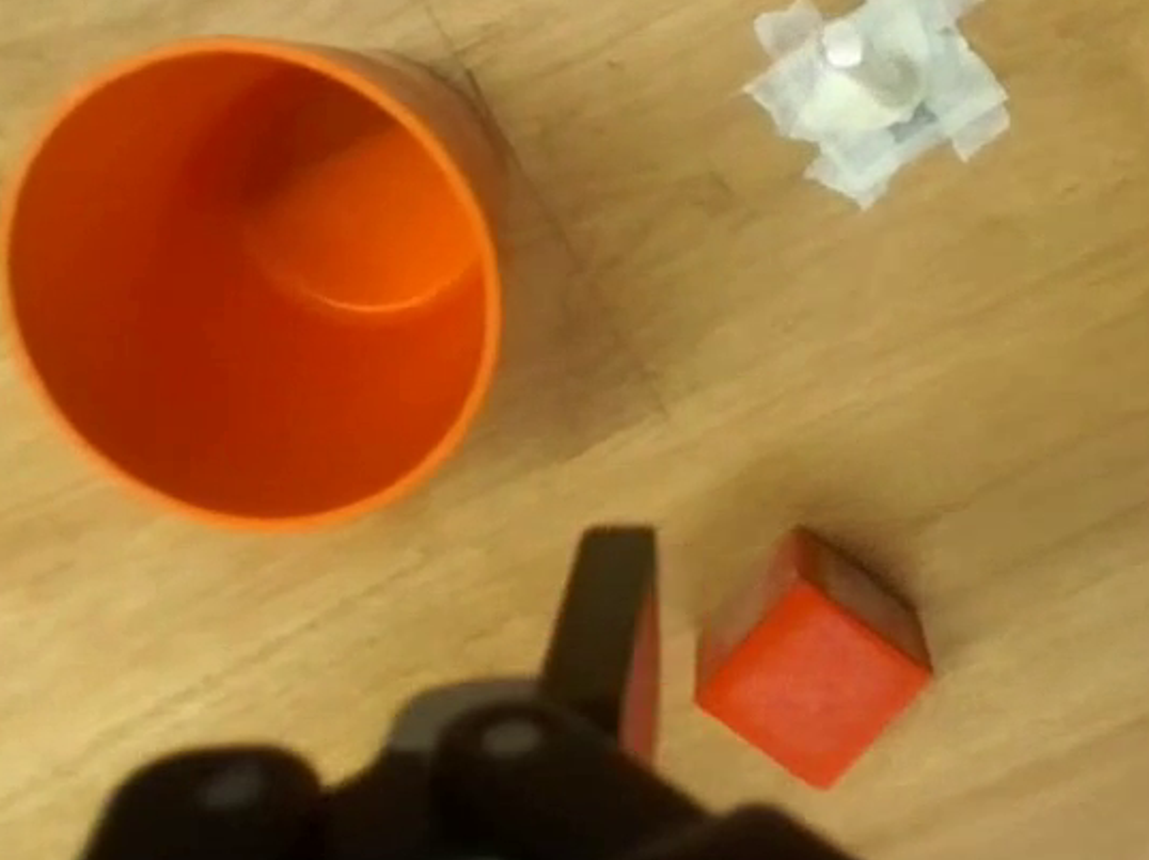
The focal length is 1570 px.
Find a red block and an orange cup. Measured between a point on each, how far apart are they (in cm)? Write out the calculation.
Red block: at (814, 662), depth ≈ 32.3 cm
Orange cup: at (253, 304), depth ≈ 31.2 cm
Offset in the image plane ≈ 13.4 cm
Depth offset = 32.3 - 31.2 = 1.1 cm
Total distance = √(offset in the image plane² + depth offset²) = √(13.4² + 1.1²) = 13.4 cm
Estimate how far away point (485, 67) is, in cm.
31.2
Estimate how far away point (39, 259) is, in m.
0.247
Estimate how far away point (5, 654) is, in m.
0.350
